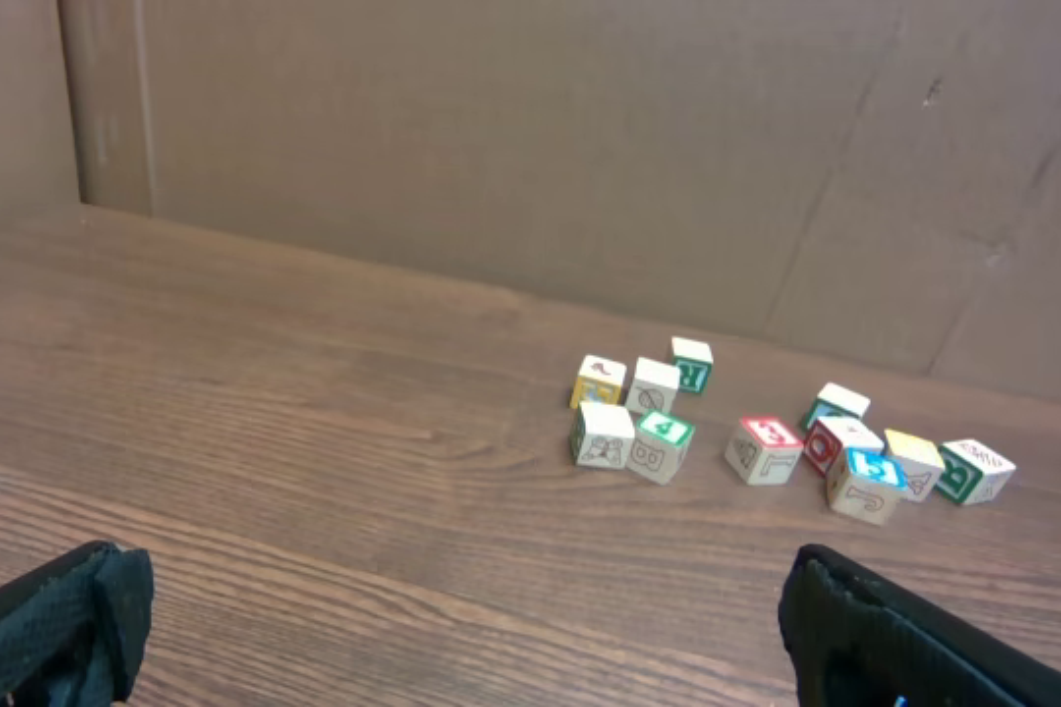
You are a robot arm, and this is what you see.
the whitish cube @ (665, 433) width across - 29 mm
